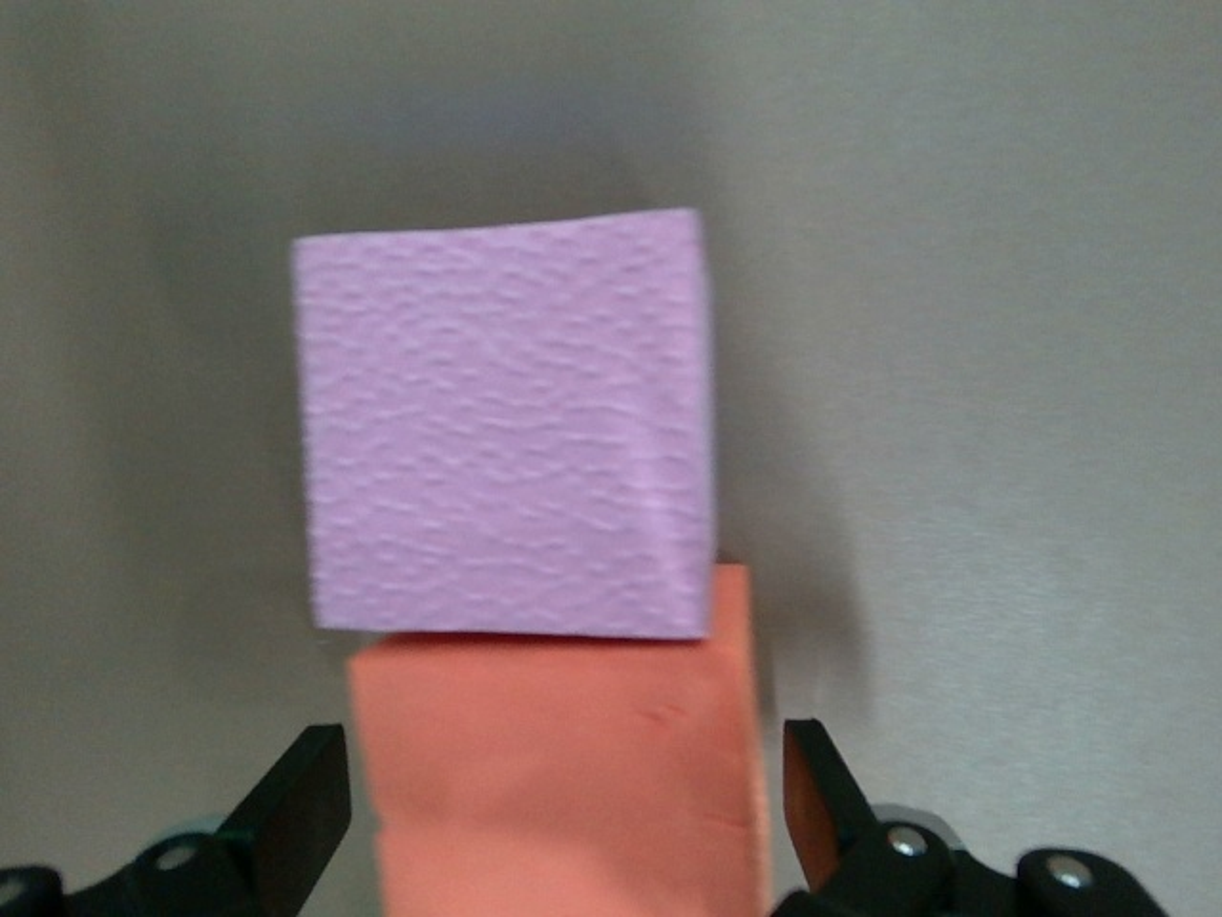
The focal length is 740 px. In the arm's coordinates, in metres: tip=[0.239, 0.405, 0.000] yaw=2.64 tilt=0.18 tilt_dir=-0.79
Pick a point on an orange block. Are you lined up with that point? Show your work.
Orange block: pixel (556, 784)
Going straight down, the gripper lands at: (566, 730)
Offset right in the picture: about 0.010 m
Offset up in the picture: about 0.013 m (measured parallel to the ground, though from here the point appears below the landing spot)
Picture right, in the arm's axes = (cos(yaw), sin(yaw)) = (cos(2.64), sin(2.64)) = (-0.877, 0.481)
Picture up, in the arm's axes = (-sin(yaw), cos(yaw)) = (-0.481, -0.877)
Move = offset right * picture right + offset up * picture up = 0.010 * (-0.877, 0.481) + 0.013 * (-0.481, -0.877) = (-0.015, -0.007) m
Goal = tip + move = (0.239, 0.405) + (-0.015, -0.007) = (0.224, 0.398) m
Length of the move = sqrt((-0.015)^2 + (-0.007)^2) = 0.017 m
Lined up (within 0.02 m)? 0.017 < 0.02, so yes
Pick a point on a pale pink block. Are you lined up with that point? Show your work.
Pale pink block: pixel (501, 423)
Going straight down, the gripper lands at: (566, 730)
Offset right in the picture: about 0.004 m
Offset up in the picture: about 0.070 m
Picture right, in the arm's axes = (cos(yaw), sin(yaw)) = (cos(2.64), sin(2.64)) = (-0.877, 0.481)
Picture up, in the arm's axes = (-sin(yaw), cos(yaw)) = (-0.481, -0.877)
Move = offset right * picture right + offset up * picture up = 0.004 * (-0.877, 0.481) + 0.070 * (-0.481, -0.877) = (-0.037, -0.059) m
Goal = tip + move = (0.239, 0.405) + (-0.037, -0.059) = (0.202, 0.346) m
Length of the move = sqrt((-0.037)^2 + (-0.059)^2) = 0.070 m
Lined up (within 0.02 m)? 0.070 >= 0.02, so no
